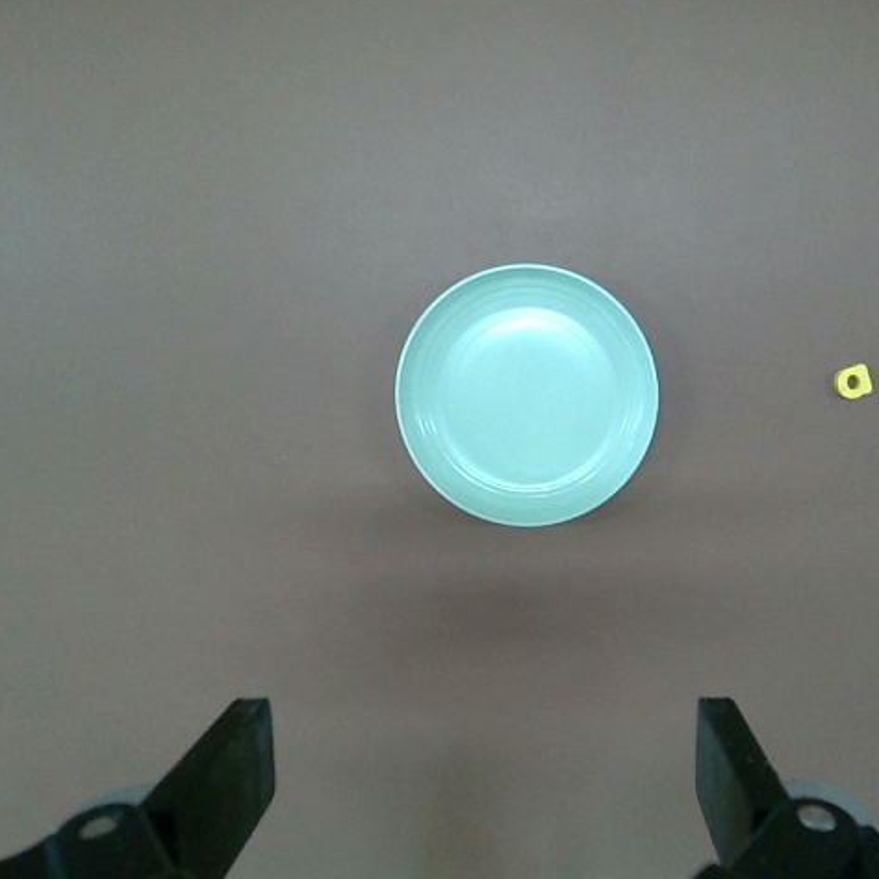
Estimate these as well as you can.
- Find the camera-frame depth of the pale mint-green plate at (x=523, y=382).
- Depth: 55.4 centimeters.
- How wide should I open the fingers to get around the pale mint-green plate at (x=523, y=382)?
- My estimate is 19.7 centimeters.
